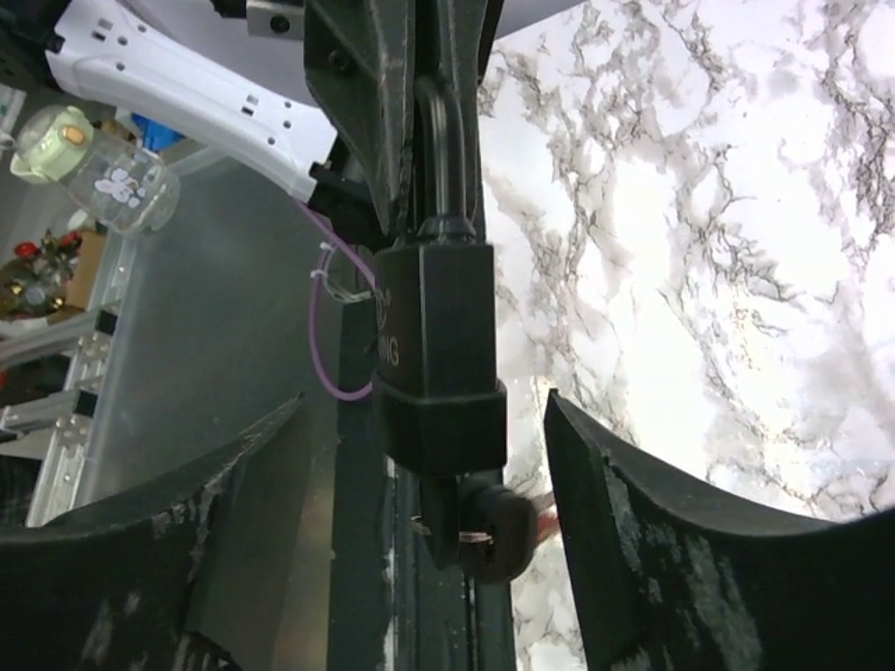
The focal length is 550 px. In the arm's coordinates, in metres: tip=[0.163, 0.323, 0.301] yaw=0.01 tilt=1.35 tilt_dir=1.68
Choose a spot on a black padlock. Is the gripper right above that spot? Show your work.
Black padlock: pixel (437, 350)
Spot straight below the gripper: (428, 411)
Offset right in the picture ≈ 0.021 m
Offset up in the picture ≈ -0.002 m
Picture right, in the arm's axes = (cos(yaw), sin(yaw)) = (cos(0.01), sin(0.01)) = (1.000, 0.010)
Picture up, in the arm's axes = (-sin(yaw), cos(yaw)) = (-0.010, 1.000)
Move = offset right × picture right + offset up × picture up = 0.021 × (1.000, 0.010) + (-0.002) × (-0.010, 1.000) = (0.021, -0.002) m
Target = tip + move = (0.163, 0.323) + (0.021, -0.002) = (0.184, 0.321) m
Distance to move = √(0.021² + (-0.002)²) = 0.021 m
Lined up (within 0.02 m)? 0.021 ≥ 0.02, so no
